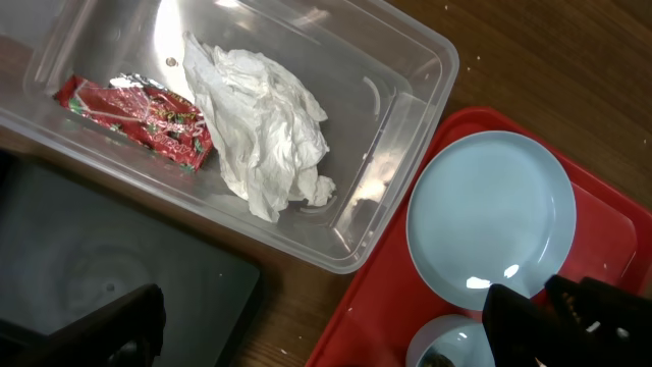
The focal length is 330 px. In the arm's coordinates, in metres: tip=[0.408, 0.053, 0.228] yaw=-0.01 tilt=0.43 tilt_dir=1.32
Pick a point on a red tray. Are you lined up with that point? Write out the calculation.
Red tray: pixel (390, 304)
Going straight down, the gripper lands at: (299, 208)
Gap right in the picture ≈ 0.098 m
Gap up in the picture ≈ -0.103 m
Picture right, in the arm's axes = (cos(yaw), sin(yaw)) = (cos(-0.01), sin(-0.01)) = (1.000, -0.010)
Picture up, in the arm's axes = (-sin(yaw), cos(yaw)) = (0.010, 1.000)
Move = gap right * picture right + gap up * picture up = 0.098 * (1.000, -0.010) + (-0.103) * (0.010, 1.000) = (0.097, -0.104) m
Target = tip + move = (0.408, 0.053) + (0.097, -0.104) = (0.505, -0.051) m
Length of the move = sqrt(0.097^2 + (-0.104)^2) = 0.142 m
Lined up (within 0.02 m)? 0.142 >= 0.02, so no
